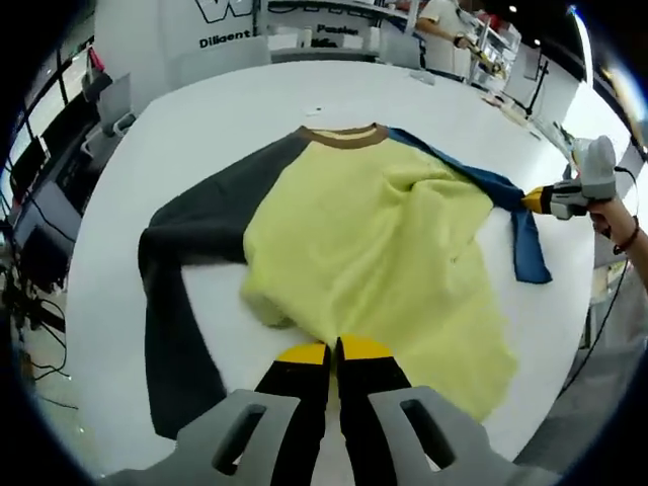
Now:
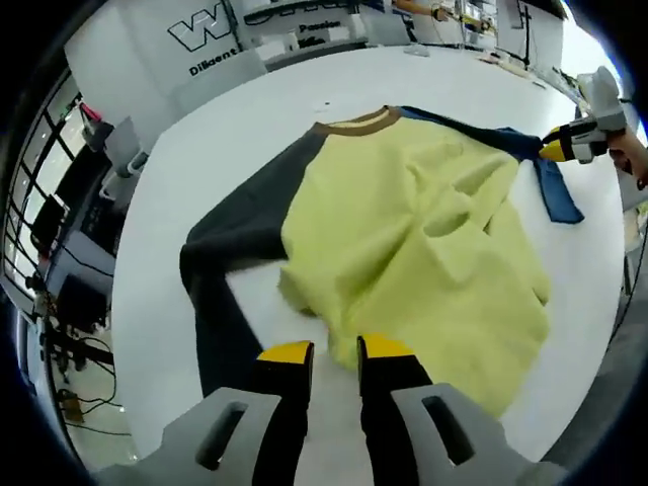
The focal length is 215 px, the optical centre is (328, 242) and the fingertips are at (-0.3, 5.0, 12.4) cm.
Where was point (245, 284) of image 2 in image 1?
[200, 281]
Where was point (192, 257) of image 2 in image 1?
[152, 243]
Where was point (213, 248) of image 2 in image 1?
[174, 237]
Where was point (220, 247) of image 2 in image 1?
[181, 238]
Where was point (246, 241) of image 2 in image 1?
[209, 237]
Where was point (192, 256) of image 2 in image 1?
[152, 242]
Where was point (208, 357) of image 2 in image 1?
[155, 351]
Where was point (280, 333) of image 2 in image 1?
[233, 340]
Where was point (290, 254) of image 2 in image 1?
[249, 260]
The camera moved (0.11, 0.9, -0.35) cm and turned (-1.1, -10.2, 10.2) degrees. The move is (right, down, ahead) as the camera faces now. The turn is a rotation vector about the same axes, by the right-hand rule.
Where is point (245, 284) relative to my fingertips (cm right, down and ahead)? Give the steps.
In image 1: (200, 281)
Lens distortion: too large to triangulate
Depth by eye ≈ 17.9 cm
Right of the camera ≈ -7.4 cm
Down from the camera ≈ 3.7 cm
Offset = (right, down, depth) - fingertips = (-7.4, 3.7, 17.9) - (-0.3, 5.0, 12.4) = (-7.1, -1.3, 5.5) cm
Between the fingers? no
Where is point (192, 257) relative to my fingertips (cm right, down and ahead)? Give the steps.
In image 1: (152, 243)
Lens distortion: too large to triangulate
Depth by eye ≈ 16.4 cm
Right of the camera ≈ -12.1 cm
Down from the camera ≈ 1.3 cm
Offset = (right, down, depth) - fingertips = (-12.1, 1.3, 16.4) - (-0.3, 5.0, 12.4) = (-11.8, -3.7, 4.0) cm
Between the fingers? no
